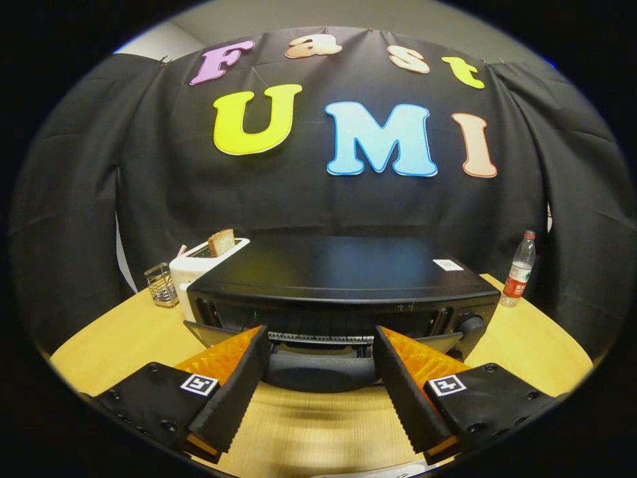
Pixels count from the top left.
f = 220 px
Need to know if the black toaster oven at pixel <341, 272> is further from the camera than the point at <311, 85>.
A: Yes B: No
B: No

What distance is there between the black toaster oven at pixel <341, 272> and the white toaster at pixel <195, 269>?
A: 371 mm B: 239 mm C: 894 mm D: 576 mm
B: 239 mm

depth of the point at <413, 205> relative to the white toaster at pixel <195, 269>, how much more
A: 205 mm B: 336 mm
B: 336 mm

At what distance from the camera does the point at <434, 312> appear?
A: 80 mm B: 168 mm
B: 168 mm

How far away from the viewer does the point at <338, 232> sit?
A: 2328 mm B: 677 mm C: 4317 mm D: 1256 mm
B: 677 mm

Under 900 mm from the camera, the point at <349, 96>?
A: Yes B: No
A: Yes

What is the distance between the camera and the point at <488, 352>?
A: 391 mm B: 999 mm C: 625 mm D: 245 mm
D: 245 mm

